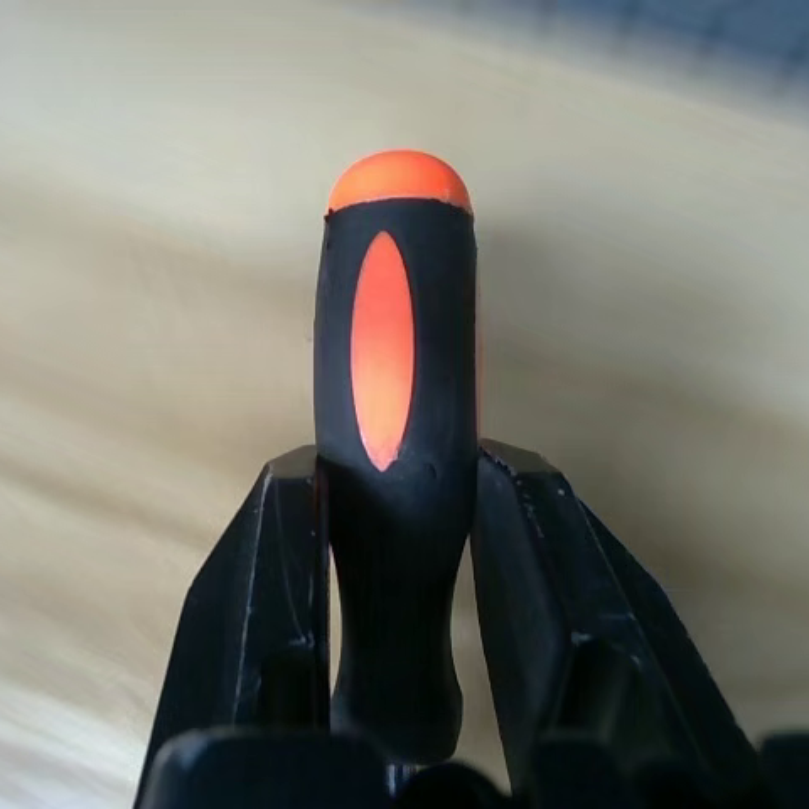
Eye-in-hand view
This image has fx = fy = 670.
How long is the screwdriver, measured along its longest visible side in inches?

3.5 inches.

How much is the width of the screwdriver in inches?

0.9 inches.

